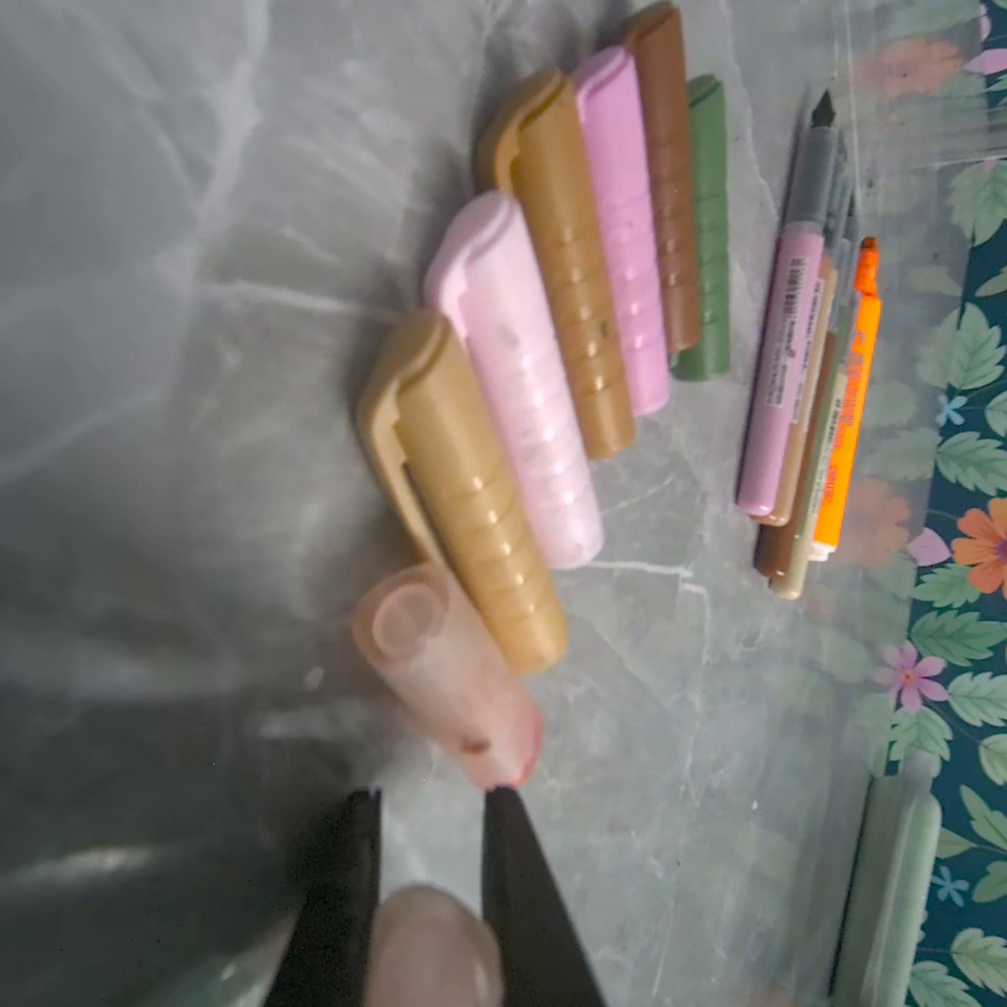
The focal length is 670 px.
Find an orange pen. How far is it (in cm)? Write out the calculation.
Pixel: (829, 528)
Opposite edges: (826, 557), (876, 241)
Size in the image = √((876 − 826)² + (557 − 241)²) = 320 px
Physical size ≈ 12.1 cm
Distance from the camera = focal length × physical size ÷ size in the image = 670 × 12.1 ÷ 320 = 25.3 cm
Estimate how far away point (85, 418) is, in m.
0.064
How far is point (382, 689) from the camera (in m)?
0.098
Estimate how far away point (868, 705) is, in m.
0.486
